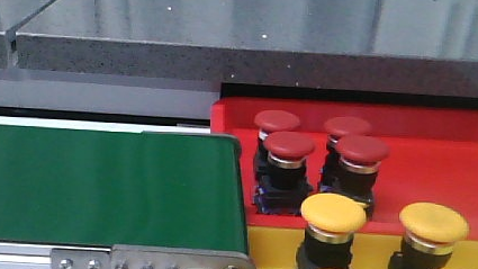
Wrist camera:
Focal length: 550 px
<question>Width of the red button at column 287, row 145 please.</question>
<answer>Roughly 3.7 cm.</answer>
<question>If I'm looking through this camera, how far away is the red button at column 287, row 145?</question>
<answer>I'd estimate 40.9 cm.</answer>
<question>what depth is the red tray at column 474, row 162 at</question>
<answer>The red tray at column 474, row 162 sits about 56.4 cm away.</answer>
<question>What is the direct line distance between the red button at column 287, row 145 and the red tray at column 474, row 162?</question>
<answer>It's about 26.7 cm.</answer>
